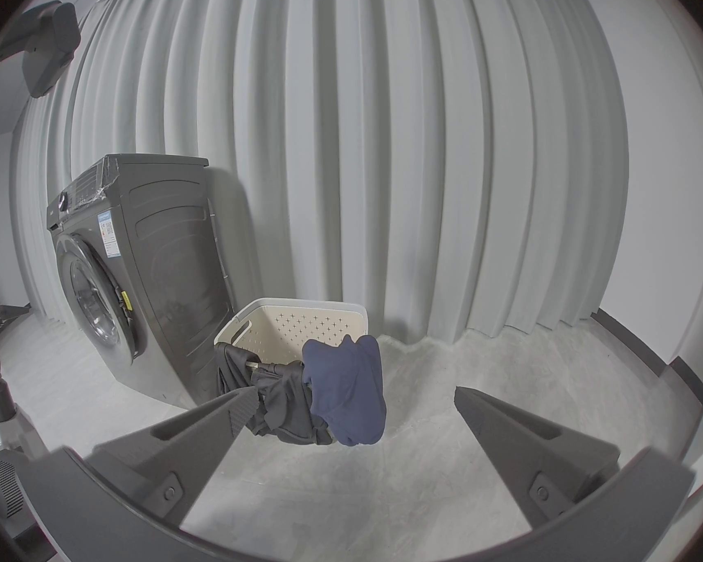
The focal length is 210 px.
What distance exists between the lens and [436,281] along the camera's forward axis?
2.917 feet

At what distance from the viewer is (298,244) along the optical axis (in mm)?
846

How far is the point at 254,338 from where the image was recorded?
0.637m

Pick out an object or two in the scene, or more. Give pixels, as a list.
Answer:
- dark baseboard (646, 355)

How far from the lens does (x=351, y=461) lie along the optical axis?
49.5cm

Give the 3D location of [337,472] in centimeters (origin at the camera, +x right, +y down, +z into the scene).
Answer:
(-3.9, 53.2, 46.4)

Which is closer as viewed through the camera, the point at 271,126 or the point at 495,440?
the point at 495,440

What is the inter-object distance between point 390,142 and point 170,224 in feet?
2.592

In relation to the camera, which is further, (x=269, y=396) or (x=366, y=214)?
(x=366, y=214)

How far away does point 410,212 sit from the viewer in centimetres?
75.4

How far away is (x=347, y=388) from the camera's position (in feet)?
1.306

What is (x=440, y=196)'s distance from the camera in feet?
2.462

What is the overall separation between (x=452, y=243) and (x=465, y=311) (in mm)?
324

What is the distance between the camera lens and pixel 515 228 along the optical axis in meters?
0.743

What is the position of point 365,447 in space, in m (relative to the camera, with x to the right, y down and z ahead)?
(0.042, 0.498, 0.536)

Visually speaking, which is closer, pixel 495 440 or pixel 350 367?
pixel 495 440

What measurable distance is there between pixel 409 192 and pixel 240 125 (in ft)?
2.307

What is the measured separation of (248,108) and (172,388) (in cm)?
101.8
